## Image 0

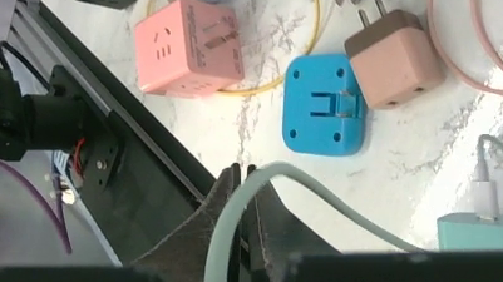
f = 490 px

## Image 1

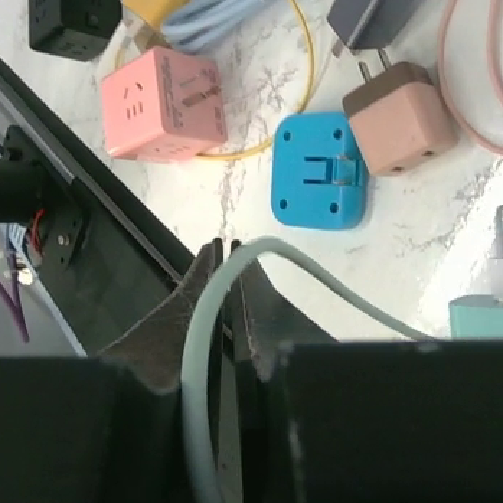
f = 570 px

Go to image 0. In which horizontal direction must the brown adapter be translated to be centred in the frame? left
